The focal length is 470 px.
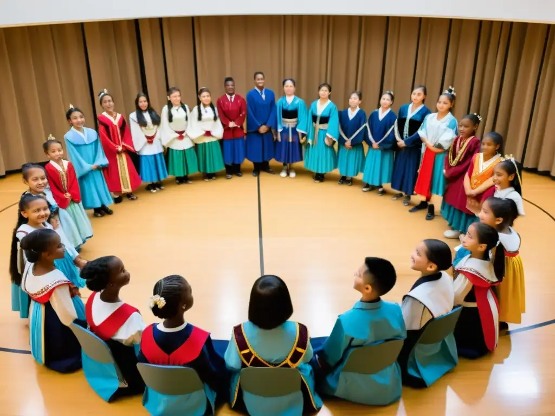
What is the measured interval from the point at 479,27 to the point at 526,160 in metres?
1.83

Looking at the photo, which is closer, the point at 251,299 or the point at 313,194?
the point at 251,299

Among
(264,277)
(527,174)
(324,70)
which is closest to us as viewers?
(264,277)

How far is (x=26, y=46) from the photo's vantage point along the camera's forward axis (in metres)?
5.72

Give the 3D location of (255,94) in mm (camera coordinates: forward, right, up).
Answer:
(5434, -252, 1304)

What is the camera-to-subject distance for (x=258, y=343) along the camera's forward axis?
6.82ft

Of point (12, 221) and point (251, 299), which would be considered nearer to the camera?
point (251, 299)

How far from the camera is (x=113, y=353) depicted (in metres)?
2.31

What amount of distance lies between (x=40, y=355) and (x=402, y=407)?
1.98 metres

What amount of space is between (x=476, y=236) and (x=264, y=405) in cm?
136

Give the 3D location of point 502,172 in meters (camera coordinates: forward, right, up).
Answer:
(3.12, 1.48, 0.23)

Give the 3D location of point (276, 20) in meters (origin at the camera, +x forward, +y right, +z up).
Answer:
(6.99, -0.02, 2.77)

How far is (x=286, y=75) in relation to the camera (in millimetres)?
7289

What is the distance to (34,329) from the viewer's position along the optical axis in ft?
8.43

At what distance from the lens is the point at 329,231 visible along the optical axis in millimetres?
4328

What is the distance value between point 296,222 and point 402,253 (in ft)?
3.49

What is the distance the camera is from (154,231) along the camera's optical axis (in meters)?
4.34

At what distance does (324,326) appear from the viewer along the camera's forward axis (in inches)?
120

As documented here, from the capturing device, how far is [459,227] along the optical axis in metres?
4.12

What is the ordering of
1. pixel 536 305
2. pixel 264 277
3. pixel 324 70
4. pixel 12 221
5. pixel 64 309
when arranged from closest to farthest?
pixel 264 277 < pixel 64 309 < pixel 536 305 < pixel 12 221 < pixel 324 70

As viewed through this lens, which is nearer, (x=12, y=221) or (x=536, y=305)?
(x=536, y=305)

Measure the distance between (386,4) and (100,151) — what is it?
3.41 meters

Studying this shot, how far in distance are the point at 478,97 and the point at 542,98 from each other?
946mm
